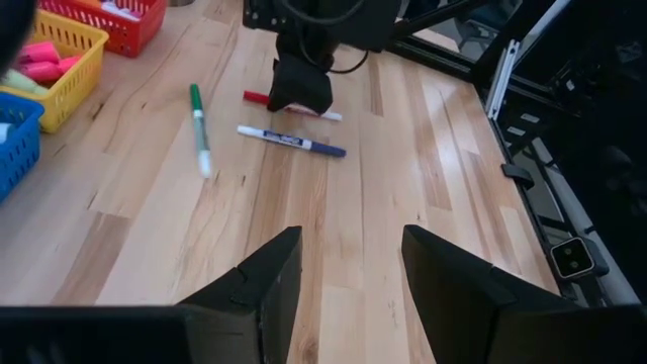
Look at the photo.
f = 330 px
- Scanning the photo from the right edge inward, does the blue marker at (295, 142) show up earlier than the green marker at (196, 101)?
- yes
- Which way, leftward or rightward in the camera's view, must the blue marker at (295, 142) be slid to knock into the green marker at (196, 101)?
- leftward
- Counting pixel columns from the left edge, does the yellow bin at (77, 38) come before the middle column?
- yes
